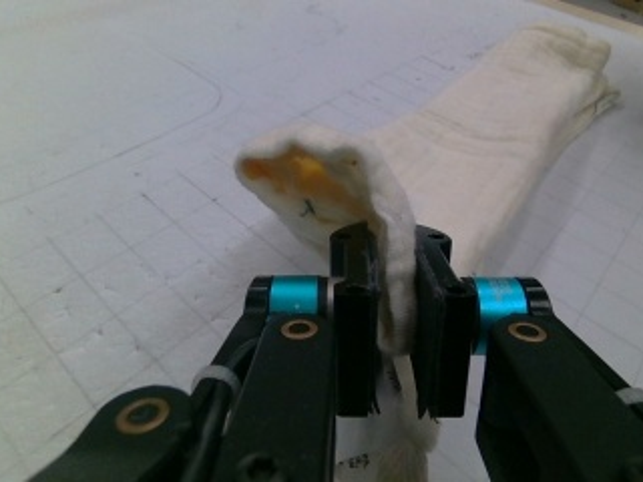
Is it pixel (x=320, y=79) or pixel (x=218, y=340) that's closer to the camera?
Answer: pixel (x=218, y=340)
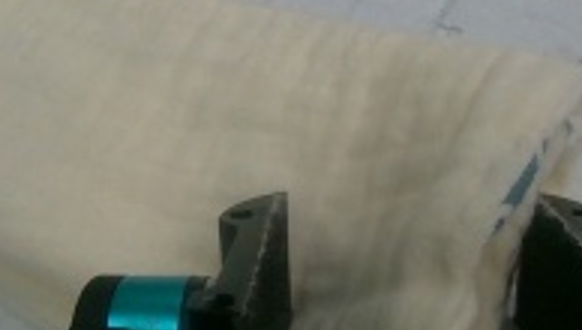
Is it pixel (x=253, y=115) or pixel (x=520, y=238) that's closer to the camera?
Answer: pixel (x=520, y=238)
